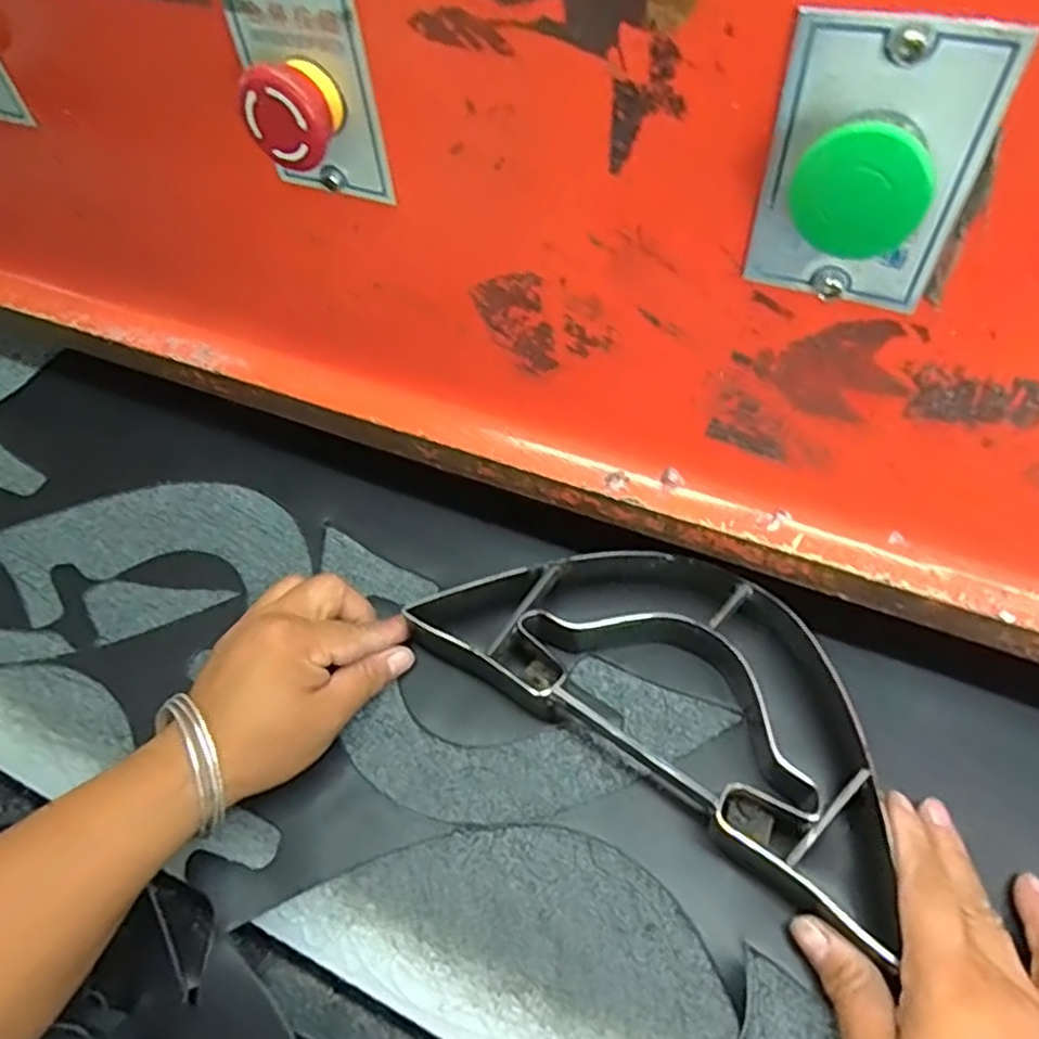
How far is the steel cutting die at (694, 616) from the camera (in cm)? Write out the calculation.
Edge pixels: (406, 609), (899, 955)
Actual size ~ 30.7 cm
Size in the image = sqrt((899 - 406)**2 + (955 - 609)**2) = 602 px
Focal length ~ 750 px
Depth = focal length * actual size / size in the image = 750 * 30.7 / 602 = 38.2 cm
